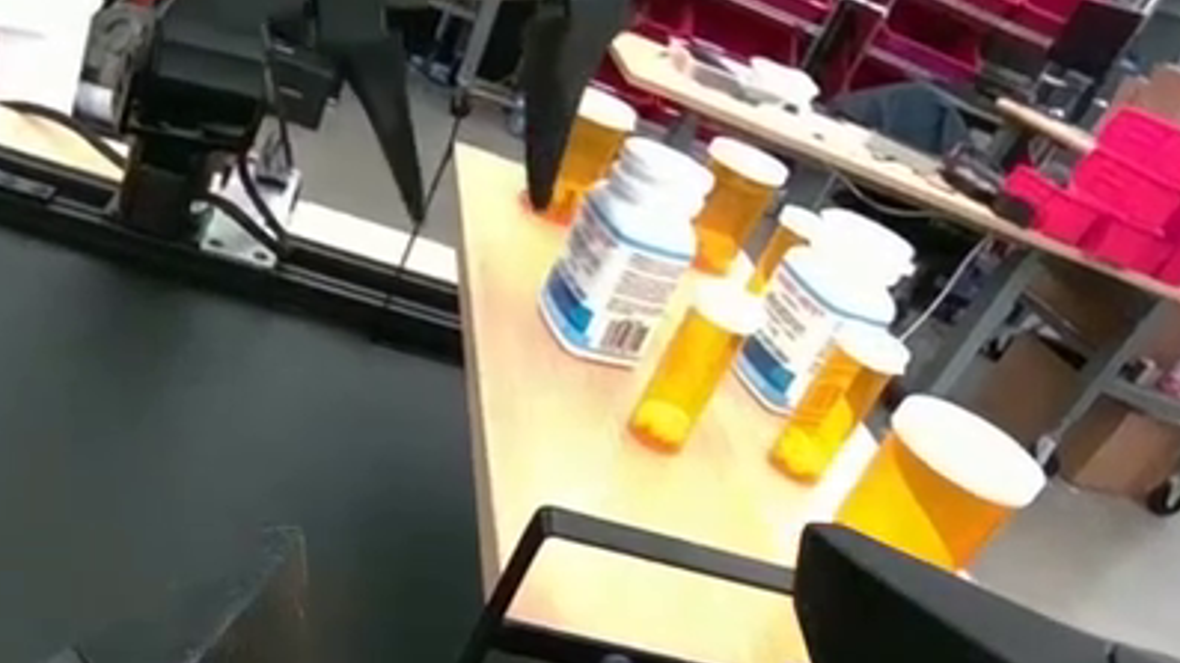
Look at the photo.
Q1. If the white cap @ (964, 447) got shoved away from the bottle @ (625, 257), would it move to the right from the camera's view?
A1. yes

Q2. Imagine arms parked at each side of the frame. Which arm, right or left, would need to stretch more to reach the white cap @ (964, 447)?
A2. left

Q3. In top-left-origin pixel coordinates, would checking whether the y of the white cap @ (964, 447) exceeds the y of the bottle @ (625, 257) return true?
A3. yes

